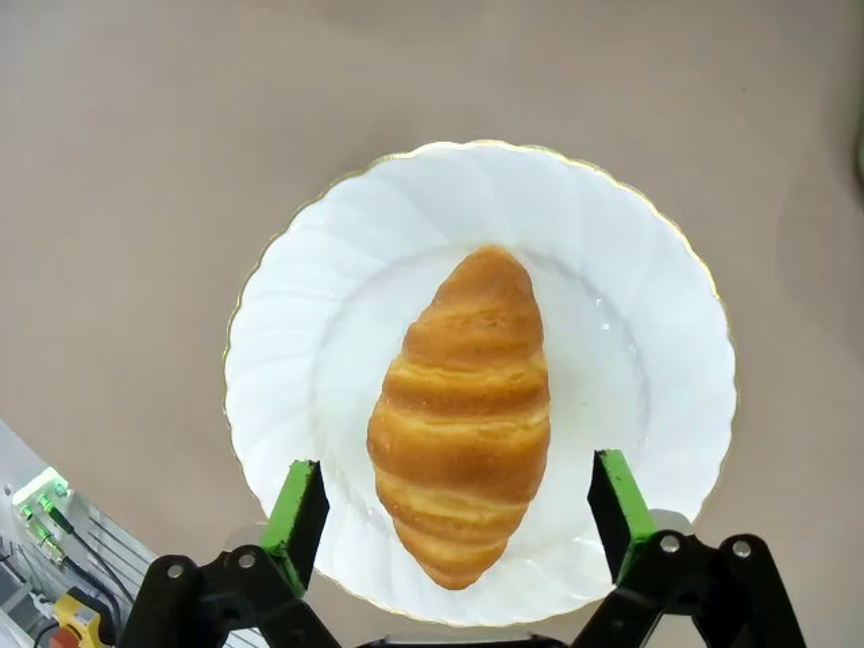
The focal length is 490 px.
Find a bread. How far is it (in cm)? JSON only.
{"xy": [462, 412], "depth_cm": 16.3}
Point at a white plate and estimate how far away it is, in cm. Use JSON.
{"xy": [648, 311], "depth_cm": 17.5}
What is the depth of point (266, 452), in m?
0.211
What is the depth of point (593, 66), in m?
0.169
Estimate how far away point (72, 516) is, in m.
0.446
